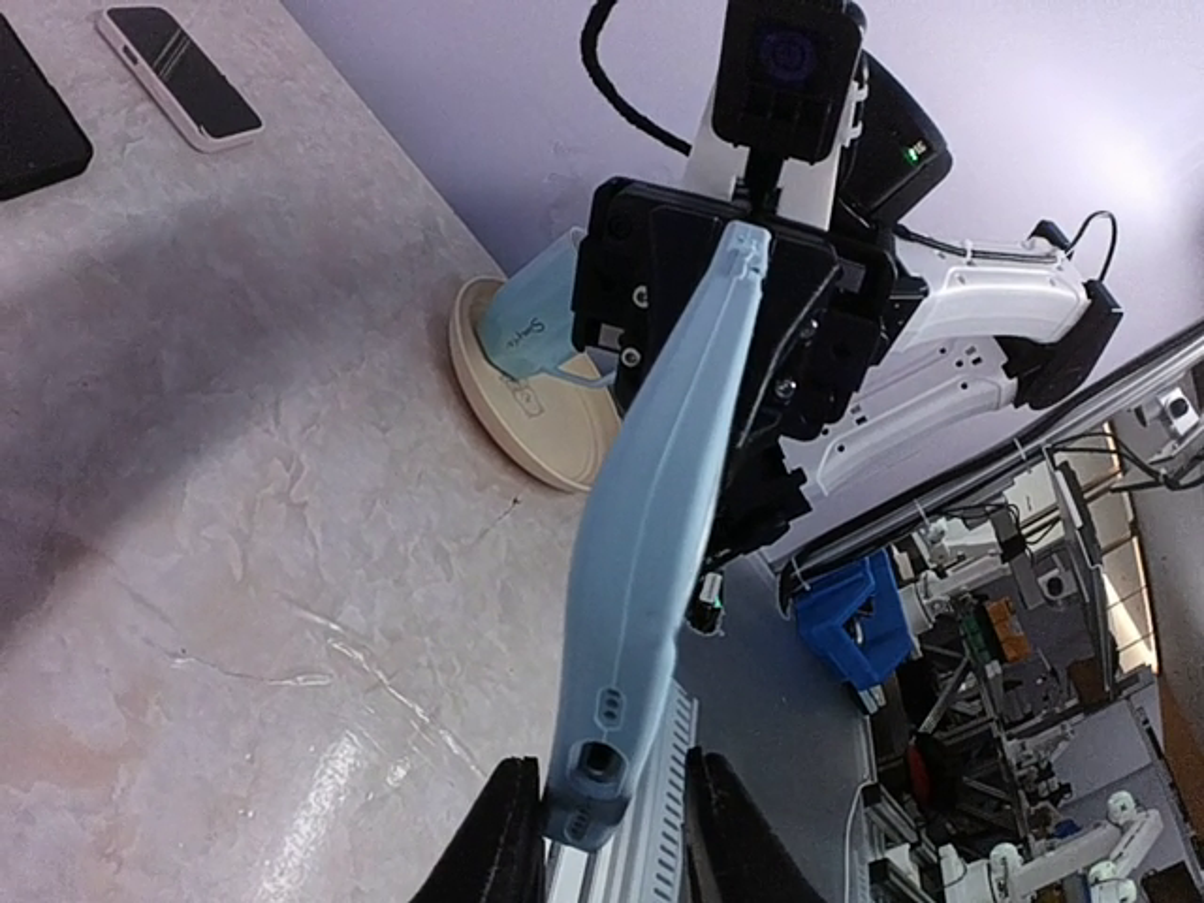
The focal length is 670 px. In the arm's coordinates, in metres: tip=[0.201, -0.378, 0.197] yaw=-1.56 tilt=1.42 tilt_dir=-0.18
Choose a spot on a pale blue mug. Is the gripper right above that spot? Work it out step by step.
Pale blue mug: at (523, 330)
Where the gripper would land: (194, 867)
Gap right in the image ≈ 0.072 m
Gap up in the image ≈ 0.392 m
Image right, in the arm's axes = (cos(yaw), sin(yaw)) = (cos(-1.56), sin(-1.56)) = (0.011, -1.000)
Image up, in the arm's axes = (-sin(yaw), cos(yaw)) = (1.000, 0.011)
Move = gap right · image right + gap up · image up = 0.072 · (0.011, -1.000) + 0.392 · (1.000, 0.011) = (0.393, -0.068) m
Target = tip + move = (0.201, -0.378) + (0.393, -0.068) = (0.594, -0.446) m
Length of the move = √(0.393² + (-0.068)²) = 0.399 m
Lined up (within 0.02 m)? 0.399 ≥ 0.02, so no
